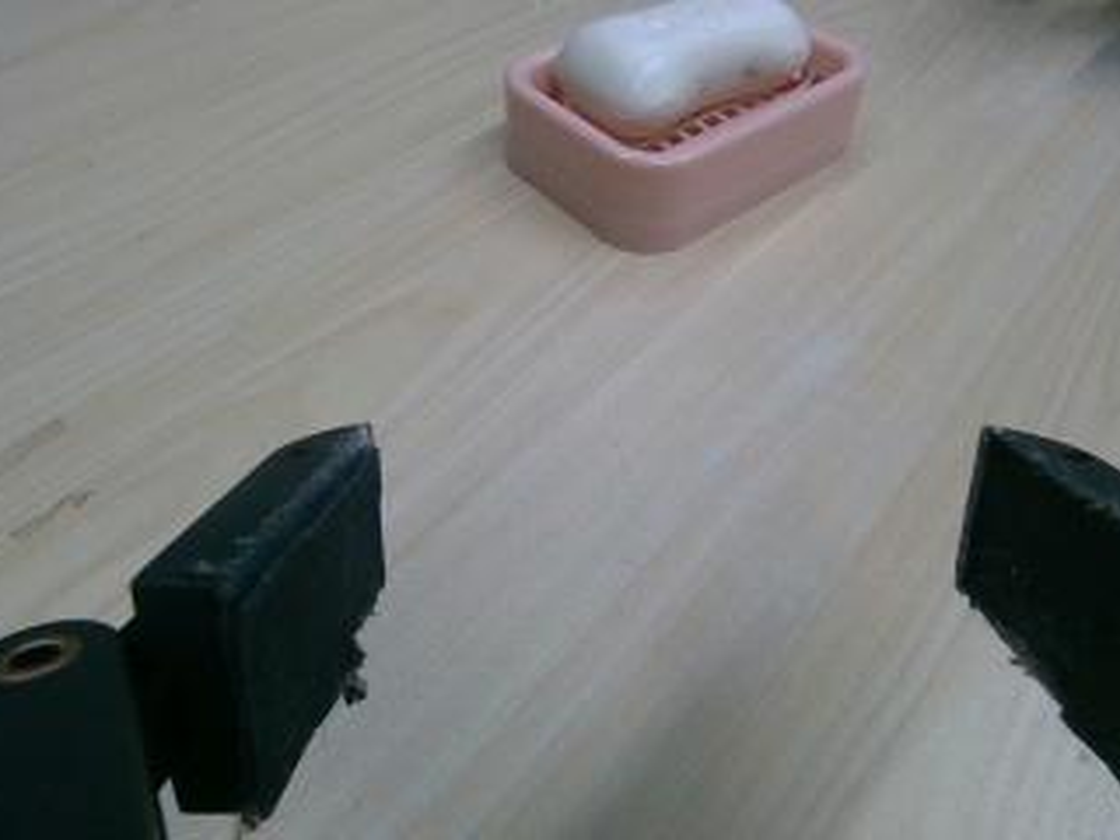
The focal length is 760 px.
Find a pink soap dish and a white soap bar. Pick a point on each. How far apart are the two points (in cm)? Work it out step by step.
Pink soap dish: pixel (659, 187), depth ≈ 24.4 cm
White soap bar: pixel (680, 57), depth ≈ 25.2 cm
Gap in the image plane ≈ 4.6 cm
Depth gap = 25.2 - 24.4 = 0.8 cm
Total distance = sqrt(gap in the image plane^2 + depth gap^2) = sqrt(4.6^2 + 0.8^2) = 4.7 cm
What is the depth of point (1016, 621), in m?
0.087
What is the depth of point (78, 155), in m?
0.282
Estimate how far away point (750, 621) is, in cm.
18.4
